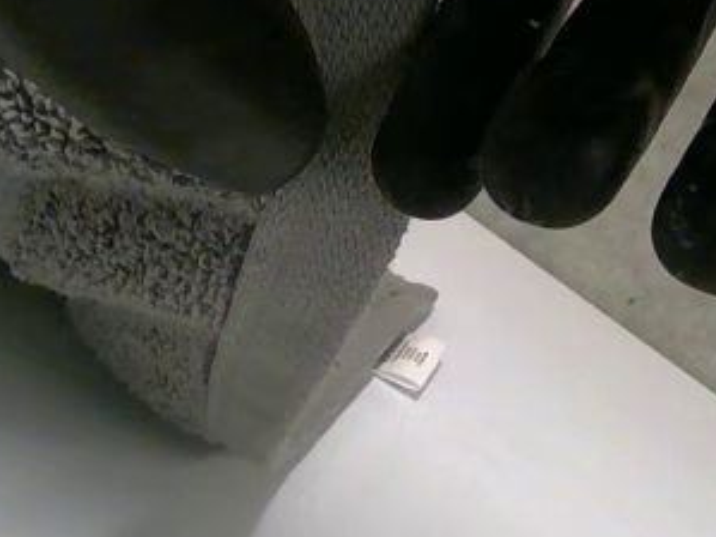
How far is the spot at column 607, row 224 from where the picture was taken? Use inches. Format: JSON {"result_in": 25.1}
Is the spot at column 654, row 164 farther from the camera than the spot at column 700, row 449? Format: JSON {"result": true}
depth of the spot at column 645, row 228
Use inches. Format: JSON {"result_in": 24.8}
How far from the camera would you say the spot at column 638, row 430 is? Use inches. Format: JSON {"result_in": 19.3}
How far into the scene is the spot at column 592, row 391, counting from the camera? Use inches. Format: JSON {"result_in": 19.9}
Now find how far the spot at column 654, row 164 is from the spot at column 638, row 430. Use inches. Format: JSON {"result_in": 8.2}
